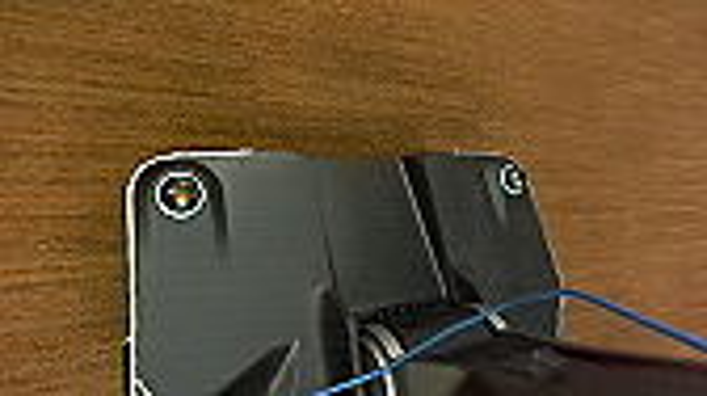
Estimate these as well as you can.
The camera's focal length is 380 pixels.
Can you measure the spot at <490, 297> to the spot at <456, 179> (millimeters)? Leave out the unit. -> 196
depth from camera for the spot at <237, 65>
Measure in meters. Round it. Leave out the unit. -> 0.83
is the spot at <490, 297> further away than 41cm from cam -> yes
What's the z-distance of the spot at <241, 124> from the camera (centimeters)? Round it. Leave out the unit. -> 72
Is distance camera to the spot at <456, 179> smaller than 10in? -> no
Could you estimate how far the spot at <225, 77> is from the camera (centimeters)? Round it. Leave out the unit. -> 81
